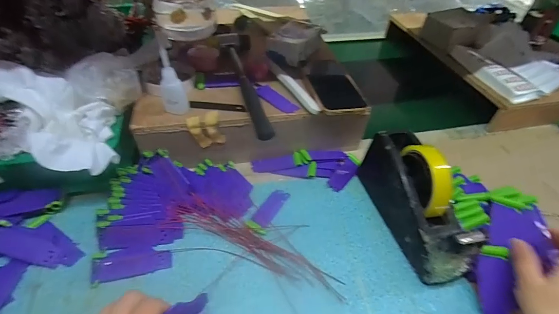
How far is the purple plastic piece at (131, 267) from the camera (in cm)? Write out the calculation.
Endpoints: (92, 270), (172, 254)
Real size ≈ 9.7 cm
Size in the image = √((172 - 92)² + (270 - 254)²) = 82 px
Focal length ≈ 300 px
Distance = focal length · real size / size in the image = 300 · 9.7 / 82 = 35.5 cm
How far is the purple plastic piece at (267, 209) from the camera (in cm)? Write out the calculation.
Endpoints: (281, 190), (254, 232)
Real size ≈ 7.0 cm
Size in the image = √((281 - 254)² + (232 - 190)²) = 50 px
Distance = focal length · real size / size in the image = 300 · 7.0 / 50 = 42.0 cm
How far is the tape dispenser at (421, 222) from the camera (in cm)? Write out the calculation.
Endpoints: (377, 132), (463, 275)
Real size ≈ 21.4 cm
Size in the image = √((463 - 377)² + (275 - 132)²) = 167 px
Distance = focal length · real size / size in the image = 300 · 21.4 / 167 = 38.4 cm
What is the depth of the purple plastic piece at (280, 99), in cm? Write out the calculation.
Endpoints: (256, 86), (294, 112)
Real size ≈ 7.1 cm
Size in the image = √((294 - 256)² + (112 - 86)²) = 46 px
Distance = focal length · real size / size in the image = 300 · 7.1 / 46 = 46.3 cm
